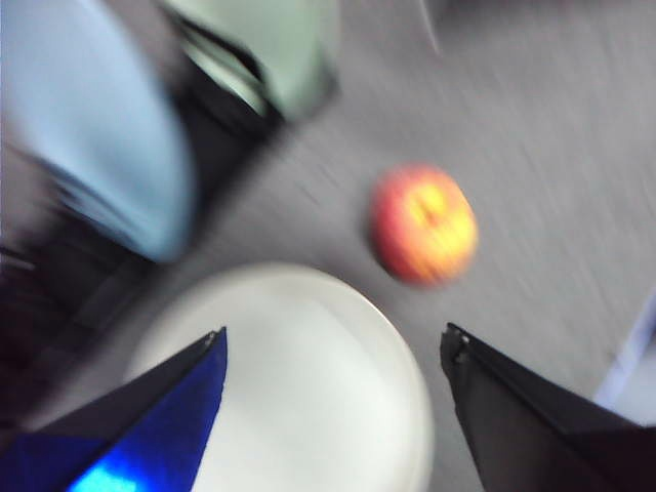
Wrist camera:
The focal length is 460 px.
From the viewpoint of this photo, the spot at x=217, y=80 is 41.6 cm away.
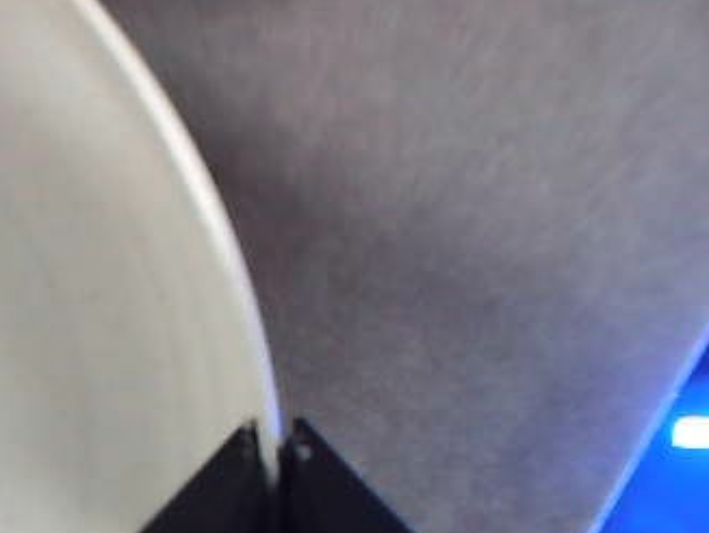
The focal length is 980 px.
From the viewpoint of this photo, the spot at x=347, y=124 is 25.9 cm away.
